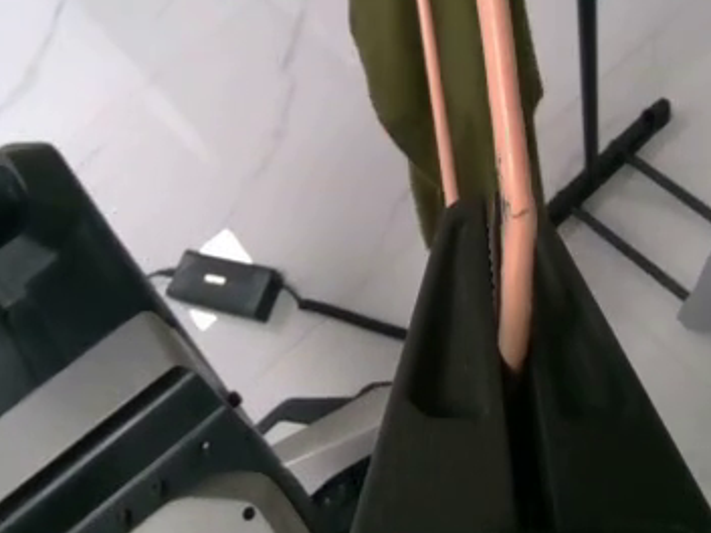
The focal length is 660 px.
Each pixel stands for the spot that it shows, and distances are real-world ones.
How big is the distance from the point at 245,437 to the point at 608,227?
2.880ft

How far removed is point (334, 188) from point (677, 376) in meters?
0.727

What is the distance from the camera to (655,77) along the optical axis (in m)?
1.186

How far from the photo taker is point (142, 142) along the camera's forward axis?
5.049 feet

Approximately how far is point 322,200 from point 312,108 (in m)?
0.242

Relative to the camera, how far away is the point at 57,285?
1.538 feet

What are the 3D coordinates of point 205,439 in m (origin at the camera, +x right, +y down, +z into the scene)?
(-0.090, 0.105, 0.420)

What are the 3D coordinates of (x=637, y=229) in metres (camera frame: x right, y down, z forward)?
(0.493, -0.064, 1.088)

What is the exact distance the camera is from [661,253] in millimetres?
1058

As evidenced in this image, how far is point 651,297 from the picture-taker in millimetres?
1041

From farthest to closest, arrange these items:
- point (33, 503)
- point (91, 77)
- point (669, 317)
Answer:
point (91, 77) → point (669, 317) → point (33, 503)

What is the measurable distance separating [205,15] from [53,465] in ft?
4.838

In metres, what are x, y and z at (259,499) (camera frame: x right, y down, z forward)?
(-0.052, 0.131, 0.383)

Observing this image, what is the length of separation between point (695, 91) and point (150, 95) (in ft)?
3.976

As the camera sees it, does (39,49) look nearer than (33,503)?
No

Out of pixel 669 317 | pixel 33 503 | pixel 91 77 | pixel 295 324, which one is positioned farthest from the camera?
pixel 91 77

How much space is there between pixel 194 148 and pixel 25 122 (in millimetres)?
502

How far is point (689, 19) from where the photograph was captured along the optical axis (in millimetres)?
1212

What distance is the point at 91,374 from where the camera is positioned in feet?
1.410

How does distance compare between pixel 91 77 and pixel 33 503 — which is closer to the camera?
pixel 33 503

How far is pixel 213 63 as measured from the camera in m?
1.588

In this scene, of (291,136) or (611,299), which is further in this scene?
(291,136)

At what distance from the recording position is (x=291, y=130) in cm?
142.7
